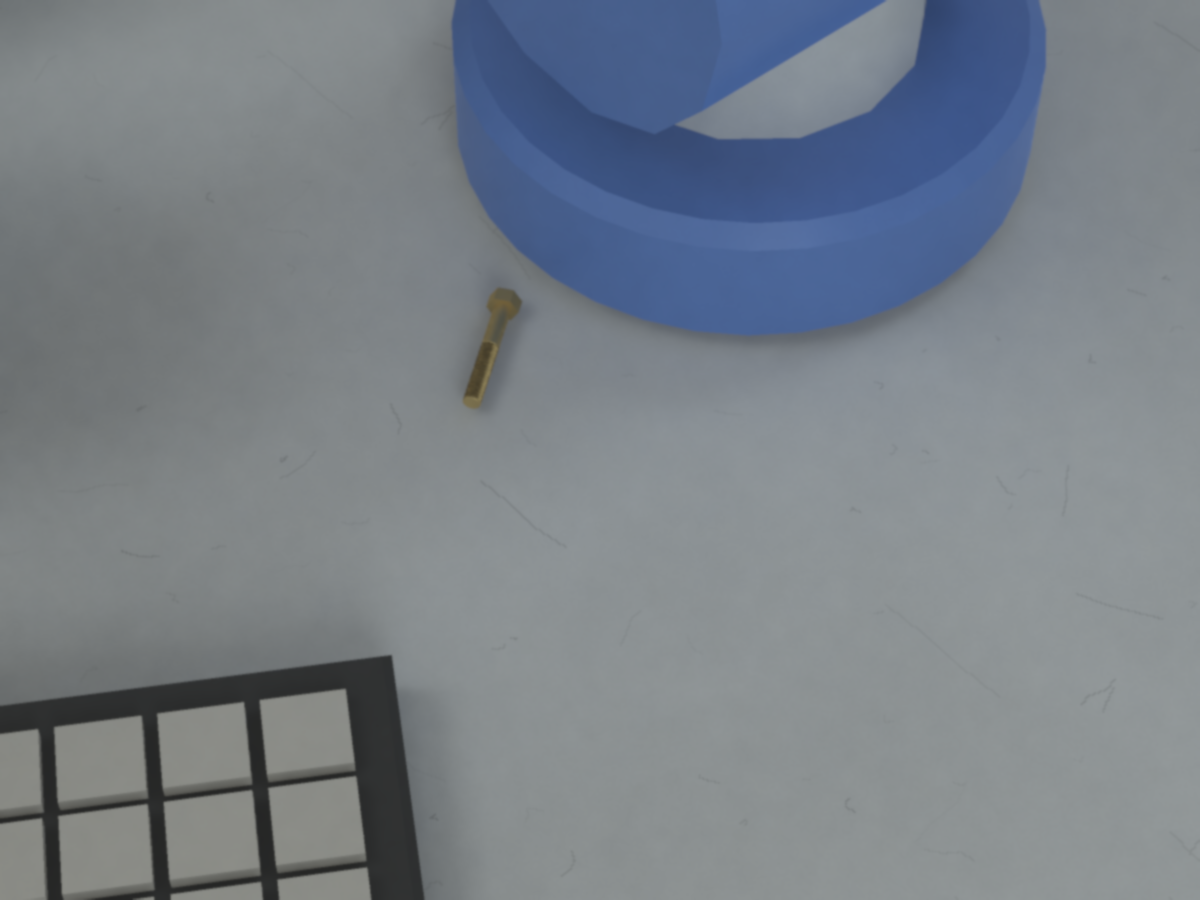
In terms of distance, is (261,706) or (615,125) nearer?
(261,706)

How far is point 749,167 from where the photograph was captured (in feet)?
1.902

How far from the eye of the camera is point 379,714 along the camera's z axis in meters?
0.525

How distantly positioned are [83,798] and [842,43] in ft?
0.696

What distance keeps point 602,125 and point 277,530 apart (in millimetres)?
108

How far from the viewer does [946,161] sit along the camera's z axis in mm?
581

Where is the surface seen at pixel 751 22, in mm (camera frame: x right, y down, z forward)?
(28, -79, 517)

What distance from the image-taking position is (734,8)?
0.512 meters

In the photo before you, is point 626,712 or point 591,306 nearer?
point 626,712

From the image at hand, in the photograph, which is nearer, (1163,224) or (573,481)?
(573,481)

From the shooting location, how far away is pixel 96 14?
656 millimetres

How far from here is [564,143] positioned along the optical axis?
0.584 metres

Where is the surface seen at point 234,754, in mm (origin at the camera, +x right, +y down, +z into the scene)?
(-67, 56, 516)

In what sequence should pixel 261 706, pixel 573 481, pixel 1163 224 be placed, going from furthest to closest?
pixel 1163 224
pixel 573 481
pixel 261 706

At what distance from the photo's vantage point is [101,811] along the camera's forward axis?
0.509 m

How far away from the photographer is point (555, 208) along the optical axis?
22.98 inches

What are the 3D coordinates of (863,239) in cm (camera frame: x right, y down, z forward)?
(5.4, -4.3, 57.4)

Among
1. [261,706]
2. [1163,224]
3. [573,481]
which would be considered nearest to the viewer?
[261,706]

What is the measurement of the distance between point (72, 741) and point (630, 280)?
153mm

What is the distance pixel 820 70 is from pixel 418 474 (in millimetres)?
116

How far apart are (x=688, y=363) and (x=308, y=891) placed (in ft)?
0.500

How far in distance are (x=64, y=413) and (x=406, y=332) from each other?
7.4 cm

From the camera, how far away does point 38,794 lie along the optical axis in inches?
20.11
